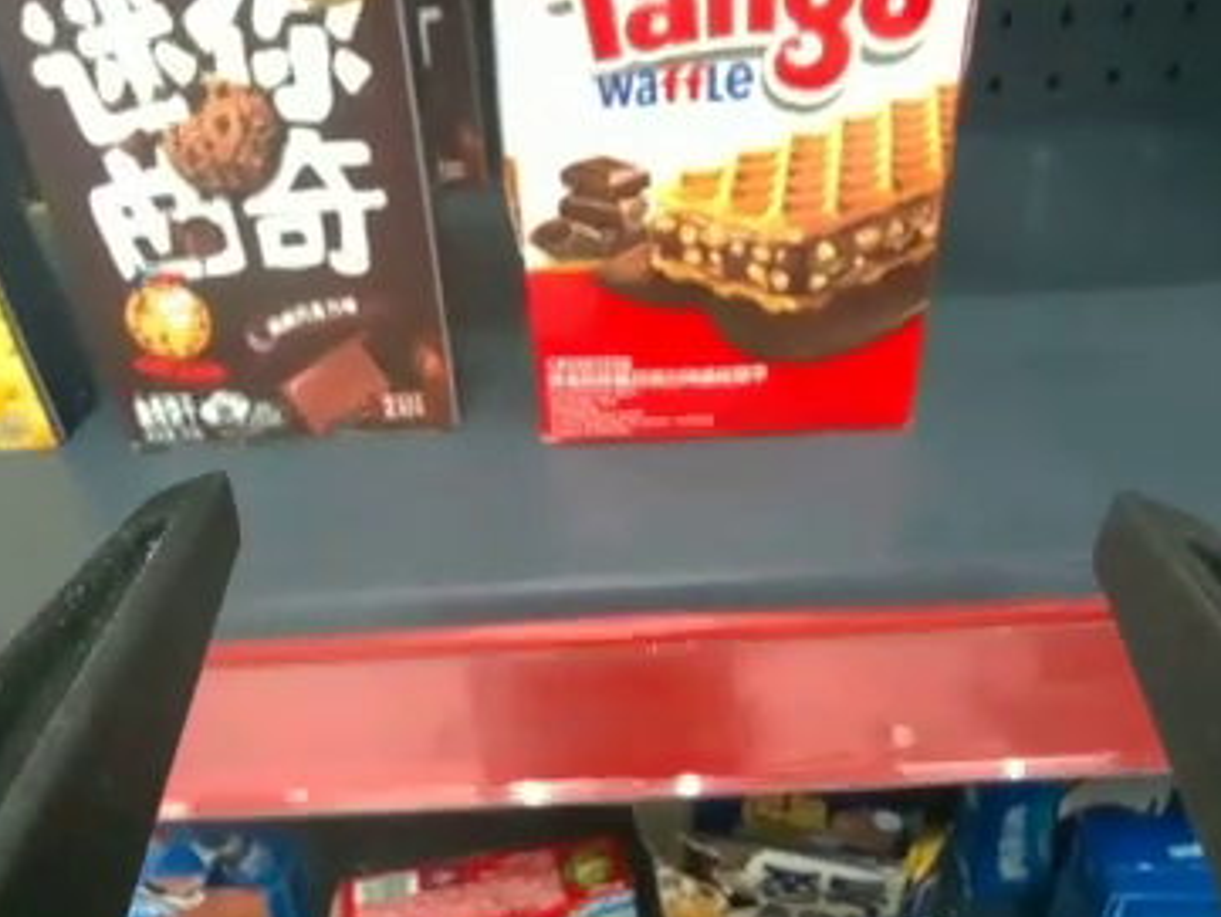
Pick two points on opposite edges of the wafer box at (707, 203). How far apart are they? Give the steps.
Physical size ≈ 10.0 cm
Opposite edges: (509, 203), (945, 203)
Apparent size = 945 − 509 = 436 px
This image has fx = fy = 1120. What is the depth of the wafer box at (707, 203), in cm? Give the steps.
Depth = focal length × physical size / apparent size = 1120 × 10.0 / 436 = 25.7 cm
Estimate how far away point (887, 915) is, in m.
0.500
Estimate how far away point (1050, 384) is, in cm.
31.0
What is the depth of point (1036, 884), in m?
0.628
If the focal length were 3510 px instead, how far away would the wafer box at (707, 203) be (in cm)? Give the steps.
Depth = focal length × physical size / apparent size = 3510 × 10.0 / 436 = 80.5 cm
